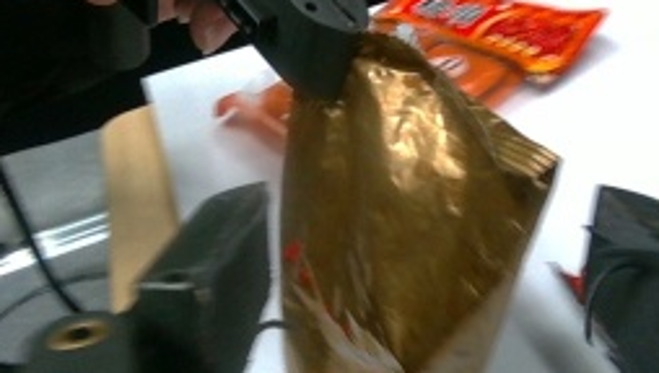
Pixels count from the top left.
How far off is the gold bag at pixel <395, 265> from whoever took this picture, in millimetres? 109mm
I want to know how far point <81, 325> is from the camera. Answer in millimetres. 67mm
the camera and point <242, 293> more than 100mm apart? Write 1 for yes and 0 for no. 0
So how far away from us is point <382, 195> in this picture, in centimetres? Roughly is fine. 11cm
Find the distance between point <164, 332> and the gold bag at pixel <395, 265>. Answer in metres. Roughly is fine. 0.05m
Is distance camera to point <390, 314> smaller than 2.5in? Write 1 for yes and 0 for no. 0
